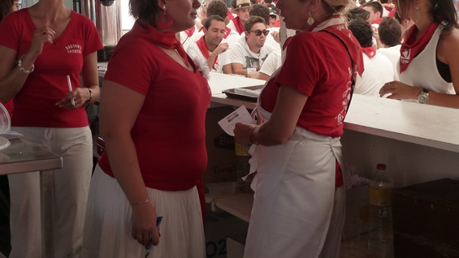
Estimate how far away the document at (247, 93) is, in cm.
355.0
